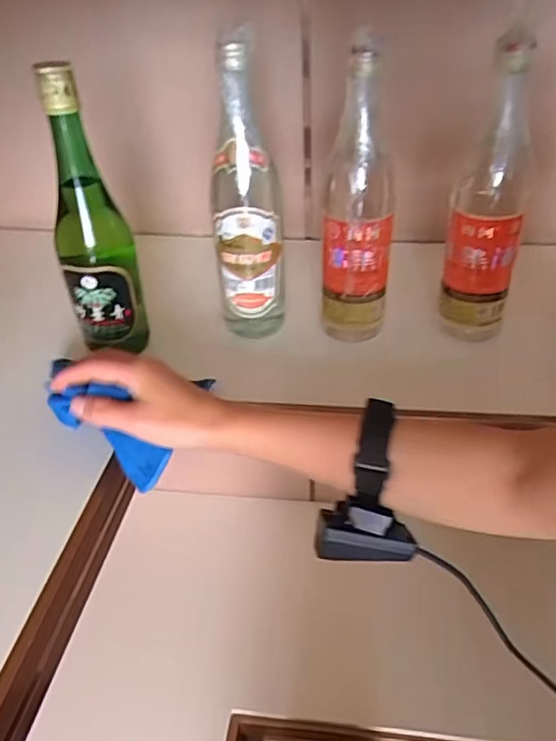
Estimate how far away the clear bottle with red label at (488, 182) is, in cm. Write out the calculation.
Endpoints: (525, 31), (460, 337)
True size ~ 28.3 cm
Apparent size = sqrt((525 - 460)**2 + (337 - 31)**2) = 313 px
Focal length ~ 570 px
Distance from the camera = focal length * true size / apparent size = 570 * 28.3 / 313 = 51.5 cm
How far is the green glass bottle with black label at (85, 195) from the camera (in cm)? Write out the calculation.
Endpoints: (57, 60), (115, 348)
True size ~ 26.8 cm
Apparent size = sqrt((115 - 57)**2 + (348 - 60)**2) = 294 px
Distance from the camera = focal length * true size / apparent size = 570 * 26.8 / 294 = 52.0 cm
